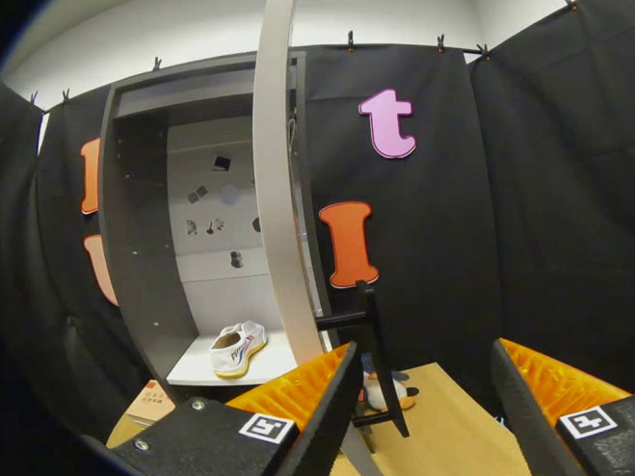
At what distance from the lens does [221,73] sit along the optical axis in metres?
0.49

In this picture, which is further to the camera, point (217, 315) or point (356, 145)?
point (356, 145)

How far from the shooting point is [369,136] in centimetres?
97.5

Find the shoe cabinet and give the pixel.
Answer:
[136,241]

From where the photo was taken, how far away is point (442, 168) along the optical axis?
98.5 cm

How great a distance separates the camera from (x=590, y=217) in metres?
0.62

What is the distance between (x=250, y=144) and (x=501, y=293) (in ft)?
3.33

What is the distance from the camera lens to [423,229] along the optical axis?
3.245 feet

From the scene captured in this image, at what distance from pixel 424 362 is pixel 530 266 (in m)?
0.54

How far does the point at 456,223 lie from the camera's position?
988 millimetres

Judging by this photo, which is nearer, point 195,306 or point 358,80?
point 195,306

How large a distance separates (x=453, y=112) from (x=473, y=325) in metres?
0.90

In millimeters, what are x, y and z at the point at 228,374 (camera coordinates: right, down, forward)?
(-179, 271, 506)

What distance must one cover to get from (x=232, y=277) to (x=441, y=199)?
2.332ft

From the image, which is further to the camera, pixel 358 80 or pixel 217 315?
pixel 358 80

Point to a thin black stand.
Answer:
(381, 358)

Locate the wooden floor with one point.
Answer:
(447, 454)

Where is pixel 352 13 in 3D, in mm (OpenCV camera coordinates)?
(52, -1244, 1189)

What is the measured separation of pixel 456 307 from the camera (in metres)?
0.99

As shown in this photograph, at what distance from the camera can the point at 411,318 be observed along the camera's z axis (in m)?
1.00

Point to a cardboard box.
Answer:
(148, 404)
